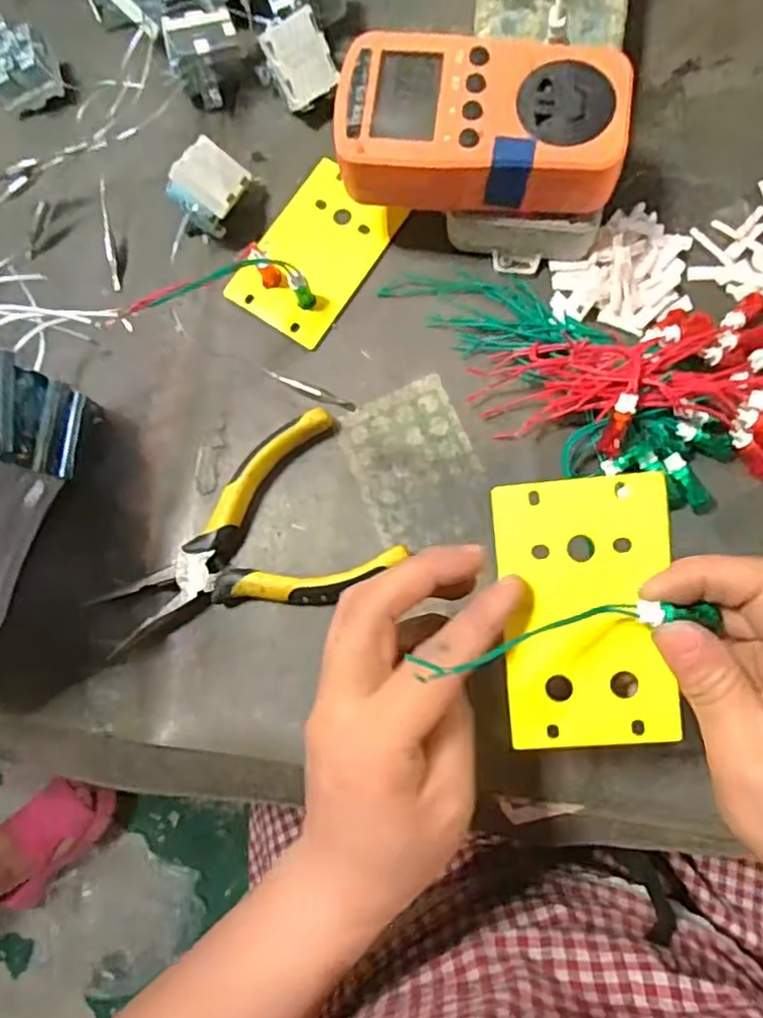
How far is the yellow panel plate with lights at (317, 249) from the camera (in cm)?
34.5
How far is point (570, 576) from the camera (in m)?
0.236
